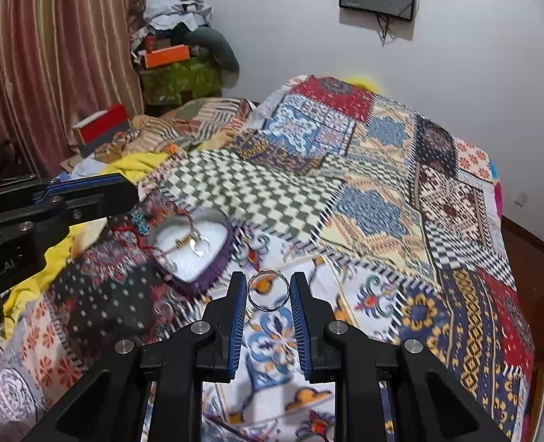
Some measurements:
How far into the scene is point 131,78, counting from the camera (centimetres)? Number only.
135.7
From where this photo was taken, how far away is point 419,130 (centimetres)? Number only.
58.9
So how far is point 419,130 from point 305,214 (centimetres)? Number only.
53.6
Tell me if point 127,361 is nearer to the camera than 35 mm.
No.
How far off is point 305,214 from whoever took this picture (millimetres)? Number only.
309
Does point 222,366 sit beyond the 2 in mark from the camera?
Yes.
